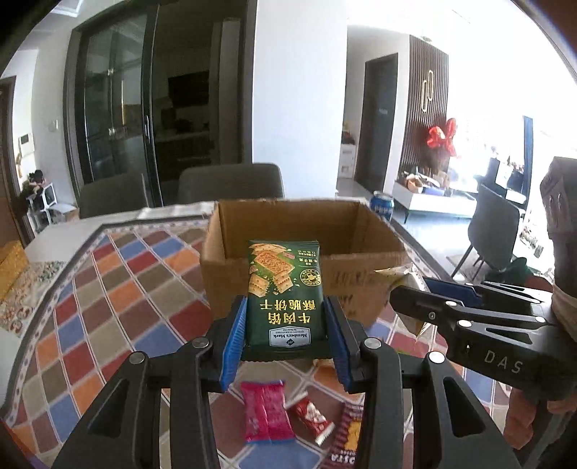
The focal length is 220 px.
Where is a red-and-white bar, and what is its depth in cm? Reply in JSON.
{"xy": [312, 419], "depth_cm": 18.2}
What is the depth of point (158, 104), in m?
2.515
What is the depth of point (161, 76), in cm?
224.3
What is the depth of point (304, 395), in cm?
21.3
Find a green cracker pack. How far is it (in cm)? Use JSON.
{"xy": [284, 288], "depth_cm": 12.5}
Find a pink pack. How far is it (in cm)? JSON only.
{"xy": [267, 411], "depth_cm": 19.4}
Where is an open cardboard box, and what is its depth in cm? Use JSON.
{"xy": [355, 281], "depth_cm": 23.3}
